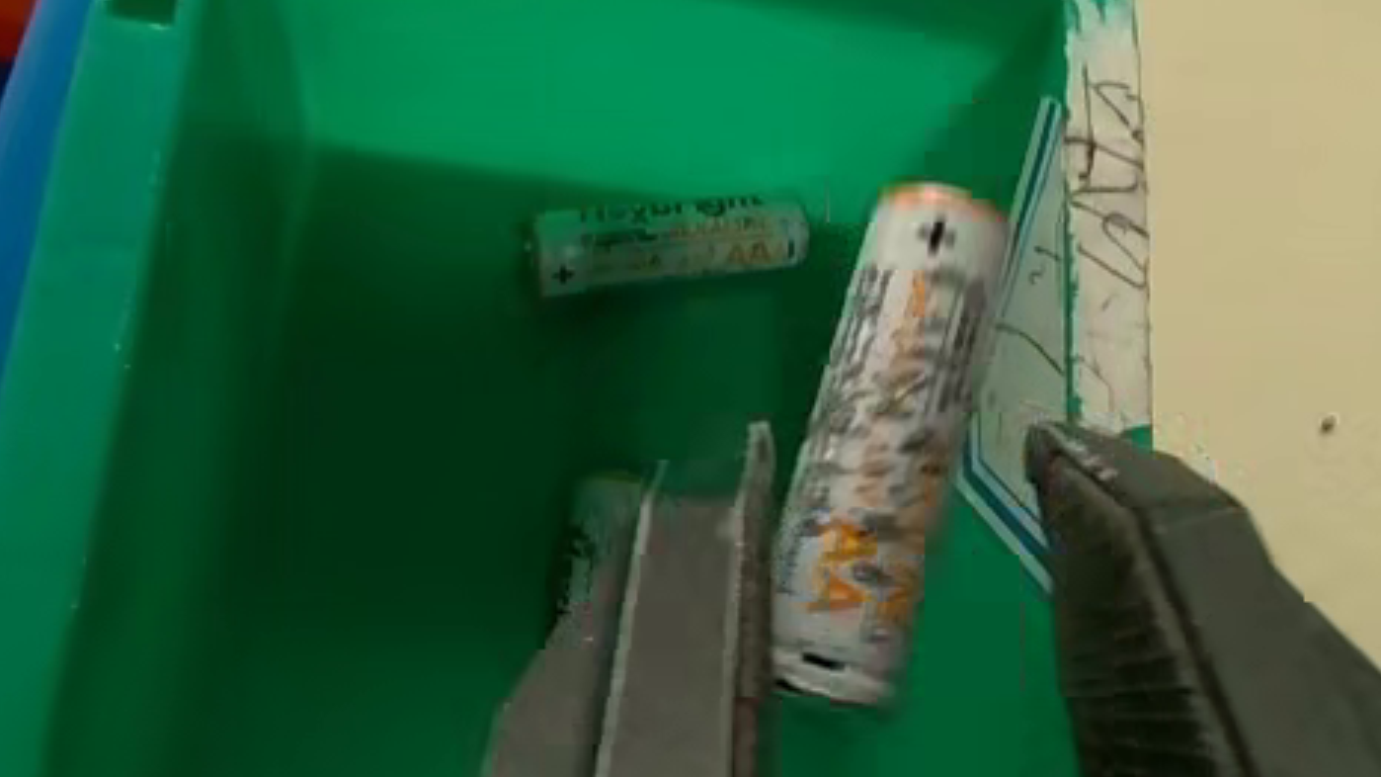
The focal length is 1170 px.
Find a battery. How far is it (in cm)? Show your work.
Pixel: (869, 490)
Opposite edges: (810, 421), (956, 461)
Span in pixels = √((956 - 810)² + (461 - 421)²) = 151 px
Actual span ≈ 1.9 cm
Depth = focal length × actual span / span in pixels = 1170 × 1.9 / 151 = 14.7 cm
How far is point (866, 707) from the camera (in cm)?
13.1
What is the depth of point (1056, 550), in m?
0.092
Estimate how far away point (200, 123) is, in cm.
12.9
